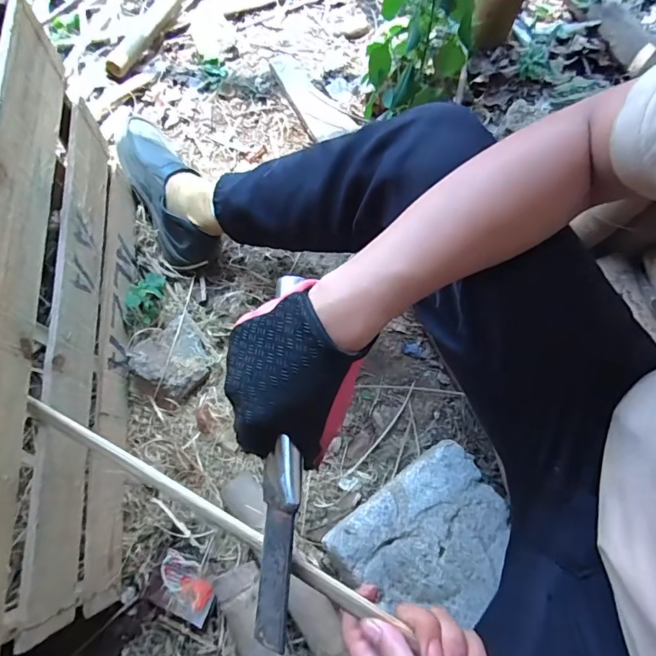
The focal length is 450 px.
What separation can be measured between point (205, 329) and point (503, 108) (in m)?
0.681

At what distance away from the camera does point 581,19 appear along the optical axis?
894 millimetres

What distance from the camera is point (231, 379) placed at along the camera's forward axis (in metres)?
0.321

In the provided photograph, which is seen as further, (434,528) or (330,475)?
(330,475)

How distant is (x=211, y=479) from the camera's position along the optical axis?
601mm

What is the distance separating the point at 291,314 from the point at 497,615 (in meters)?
0.302

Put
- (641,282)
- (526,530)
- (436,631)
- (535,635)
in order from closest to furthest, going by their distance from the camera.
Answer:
(436,631), (535,635), (526,530), (641,282)

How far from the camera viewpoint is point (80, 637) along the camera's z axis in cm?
54.4

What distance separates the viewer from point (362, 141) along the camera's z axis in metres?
0.457

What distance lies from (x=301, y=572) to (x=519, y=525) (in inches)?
7.82

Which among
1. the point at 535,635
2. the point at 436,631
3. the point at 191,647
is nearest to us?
the point at 436,631

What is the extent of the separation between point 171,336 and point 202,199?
202 mm

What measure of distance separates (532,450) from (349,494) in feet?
0.915

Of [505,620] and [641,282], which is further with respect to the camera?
[641,282]

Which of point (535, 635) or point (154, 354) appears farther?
point (154, 354)

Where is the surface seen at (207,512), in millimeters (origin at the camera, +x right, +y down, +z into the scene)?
(-96, 147, 360)

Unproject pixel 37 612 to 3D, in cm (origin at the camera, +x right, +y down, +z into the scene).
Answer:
(-24.9, 24.4, 38.6)

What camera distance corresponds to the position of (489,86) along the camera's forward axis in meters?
0.855

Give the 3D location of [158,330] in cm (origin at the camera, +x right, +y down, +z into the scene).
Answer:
(-24.4, 0.4, 64.9)

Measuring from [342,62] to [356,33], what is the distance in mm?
96

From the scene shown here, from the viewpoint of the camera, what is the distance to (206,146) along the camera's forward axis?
818 mm

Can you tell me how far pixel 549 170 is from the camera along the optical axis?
0.302m

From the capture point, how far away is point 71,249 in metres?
0.500
